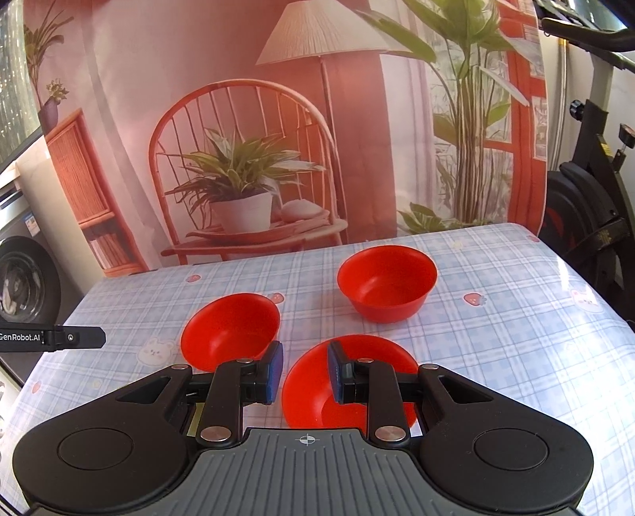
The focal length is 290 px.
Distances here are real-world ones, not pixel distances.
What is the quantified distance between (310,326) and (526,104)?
641mm

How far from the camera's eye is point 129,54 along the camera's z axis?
1.340 feet

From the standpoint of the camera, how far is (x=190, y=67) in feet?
1.451

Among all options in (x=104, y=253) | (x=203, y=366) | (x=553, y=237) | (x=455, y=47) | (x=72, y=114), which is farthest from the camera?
(x=104, y=253)

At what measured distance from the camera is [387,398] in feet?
0.231

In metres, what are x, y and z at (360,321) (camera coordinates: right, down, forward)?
(0.069, 0.051, 0.353)

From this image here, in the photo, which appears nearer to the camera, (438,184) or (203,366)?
(203,366)

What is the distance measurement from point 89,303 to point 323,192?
0.569 m

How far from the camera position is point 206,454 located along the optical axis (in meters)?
0.050

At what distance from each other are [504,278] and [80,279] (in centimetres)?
169.8

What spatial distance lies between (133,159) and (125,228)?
0.198 meters

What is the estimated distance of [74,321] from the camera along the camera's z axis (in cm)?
48.0

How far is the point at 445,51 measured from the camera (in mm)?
396

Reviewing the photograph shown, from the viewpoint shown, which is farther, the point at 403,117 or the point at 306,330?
the point at 403,117

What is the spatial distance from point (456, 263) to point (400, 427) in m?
0.403

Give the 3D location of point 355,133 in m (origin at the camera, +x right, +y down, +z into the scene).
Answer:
(0.101, -0.283, 0.527)

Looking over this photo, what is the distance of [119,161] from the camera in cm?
56.5

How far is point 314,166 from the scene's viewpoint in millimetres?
574

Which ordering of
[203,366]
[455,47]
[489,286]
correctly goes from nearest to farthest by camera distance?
[203,366]
[489,286]
[455,47]

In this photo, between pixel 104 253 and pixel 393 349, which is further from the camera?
pixel 104 253

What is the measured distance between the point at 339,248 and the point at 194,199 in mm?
355

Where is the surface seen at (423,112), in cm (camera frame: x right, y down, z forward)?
(23.6, -32.7, 48.5)

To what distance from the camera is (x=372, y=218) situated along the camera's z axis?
647 mm
